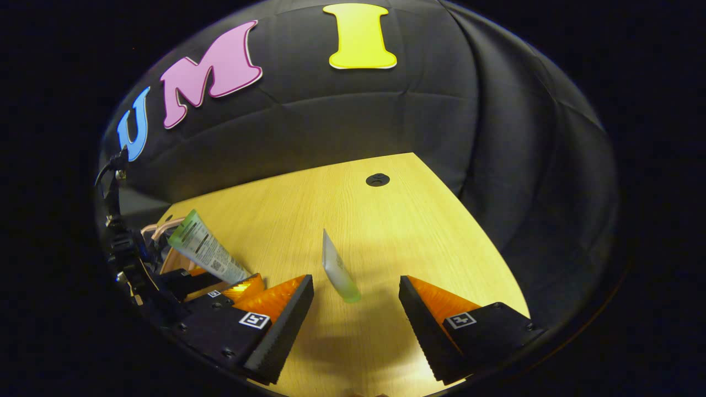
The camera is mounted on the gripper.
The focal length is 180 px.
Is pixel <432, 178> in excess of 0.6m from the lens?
No.

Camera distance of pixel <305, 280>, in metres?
0.133m.

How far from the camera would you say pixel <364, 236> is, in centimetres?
28.0cm.

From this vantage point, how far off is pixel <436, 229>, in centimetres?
26.4cm.

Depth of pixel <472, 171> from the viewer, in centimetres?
51.4cm.

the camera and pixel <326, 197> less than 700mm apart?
Yes.

